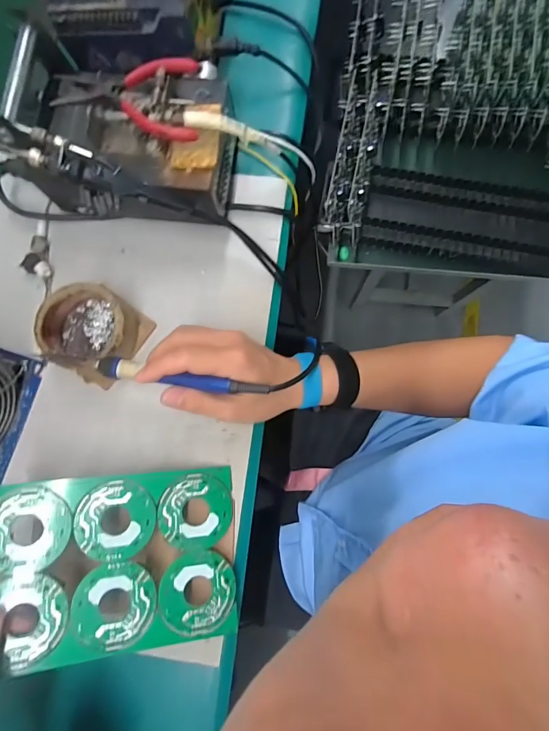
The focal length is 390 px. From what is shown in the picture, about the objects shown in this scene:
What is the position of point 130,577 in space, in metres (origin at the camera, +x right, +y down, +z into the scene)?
(-0.128, 0.189, 0.346)

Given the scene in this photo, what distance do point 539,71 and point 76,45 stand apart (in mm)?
615

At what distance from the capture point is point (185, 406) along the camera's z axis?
1.053ft

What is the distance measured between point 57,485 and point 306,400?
23.7 centimetres

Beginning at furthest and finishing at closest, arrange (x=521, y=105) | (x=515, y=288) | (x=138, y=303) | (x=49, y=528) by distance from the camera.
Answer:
(x=515, y=288)
(x=521, y=105)
(x=138, y=303)
(x=49, y=528)

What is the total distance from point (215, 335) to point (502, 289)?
115.1 cm

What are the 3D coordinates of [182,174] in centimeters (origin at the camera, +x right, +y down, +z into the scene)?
(-8.3, -17.1, 34.9)

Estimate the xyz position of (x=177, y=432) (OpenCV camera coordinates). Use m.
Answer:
(-0.099, 0.069, 0.396)

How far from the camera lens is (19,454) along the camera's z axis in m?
0.403

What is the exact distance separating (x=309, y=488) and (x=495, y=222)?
0.544 meters

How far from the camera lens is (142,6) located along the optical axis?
0.357m

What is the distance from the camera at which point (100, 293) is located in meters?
0.373

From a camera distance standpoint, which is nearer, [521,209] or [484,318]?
[521,209]

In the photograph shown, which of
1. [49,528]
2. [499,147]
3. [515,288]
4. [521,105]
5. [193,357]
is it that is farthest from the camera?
[515,288]

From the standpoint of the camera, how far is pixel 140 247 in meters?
0.422

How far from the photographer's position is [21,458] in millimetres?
405

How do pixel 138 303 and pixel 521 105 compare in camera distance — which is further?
pixel 521 105

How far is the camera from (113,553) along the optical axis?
1.131 ft

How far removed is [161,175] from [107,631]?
402mm

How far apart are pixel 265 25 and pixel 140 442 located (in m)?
0.483

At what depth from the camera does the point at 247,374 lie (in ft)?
1.056

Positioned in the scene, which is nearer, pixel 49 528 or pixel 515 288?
pixel 49 528

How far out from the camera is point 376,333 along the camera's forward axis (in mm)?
1060
